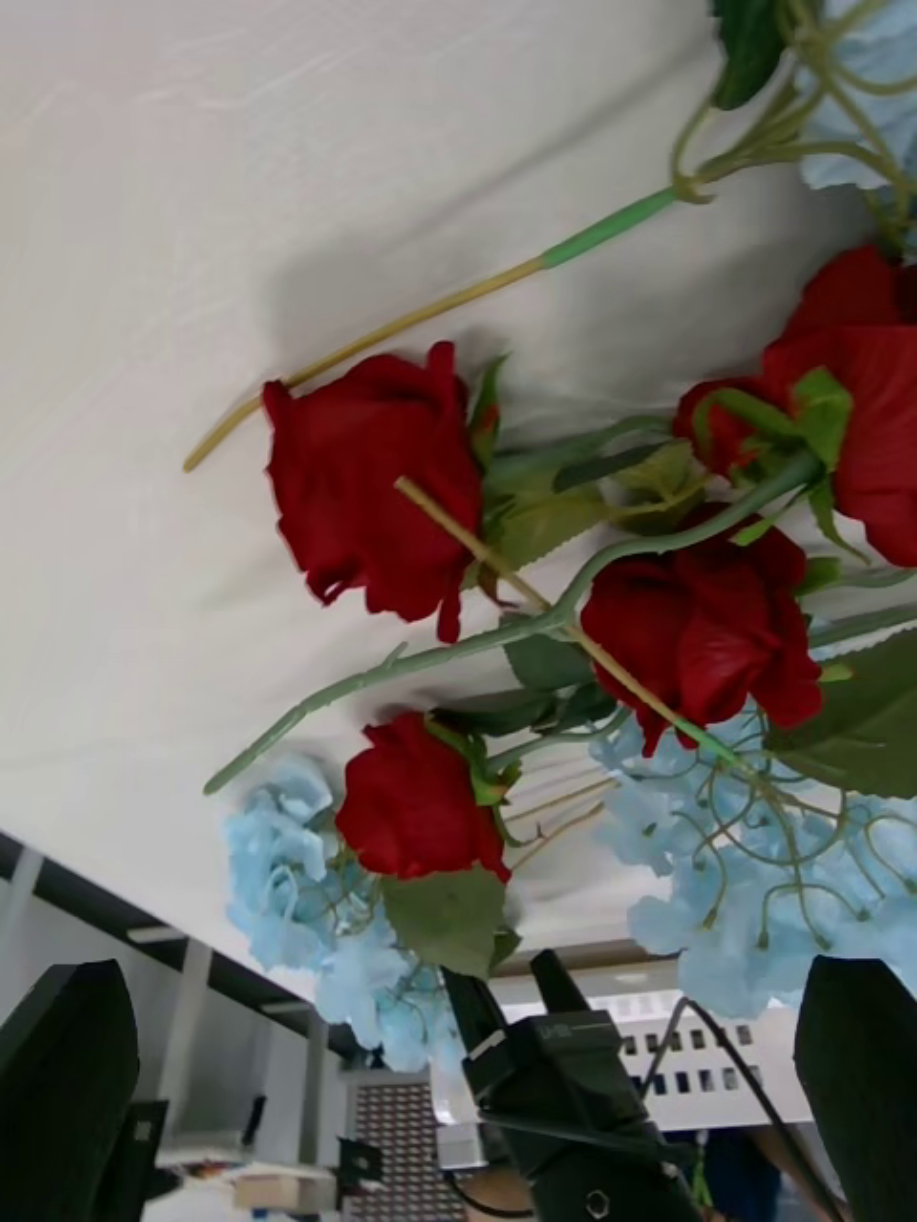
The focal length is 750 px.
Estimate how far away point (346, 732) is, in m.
0.392
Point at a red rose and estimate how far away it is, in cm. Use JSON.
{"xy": [333, 468], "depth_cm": 20.2}
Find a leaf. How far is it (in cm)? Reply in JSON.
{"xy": [463, 919], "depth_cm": 46.0}
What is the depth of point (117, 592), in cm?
30.8
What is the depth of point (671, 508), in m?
0.252
